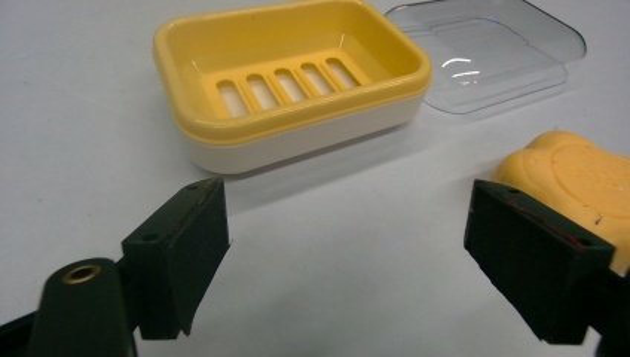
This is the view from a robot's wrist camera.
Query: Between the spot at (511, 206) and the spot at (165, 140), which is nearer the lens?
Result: It's the spot at (511, 206).
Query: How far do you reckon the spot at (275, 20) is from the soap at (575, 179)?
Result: Around 169 millimeters, point to point.
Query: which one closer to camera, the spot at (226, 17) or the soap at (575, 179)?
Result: Pretty sure it's the soap at (575, 179).
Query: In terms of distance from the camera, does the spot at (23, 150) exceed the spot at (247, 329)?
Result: Yes.
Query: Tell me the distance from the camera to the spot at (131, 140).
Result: The camera is 165 millimeters from the spot at (131, 140).
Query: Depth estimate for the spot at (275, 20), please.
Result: Estimated at 188 millimeters.
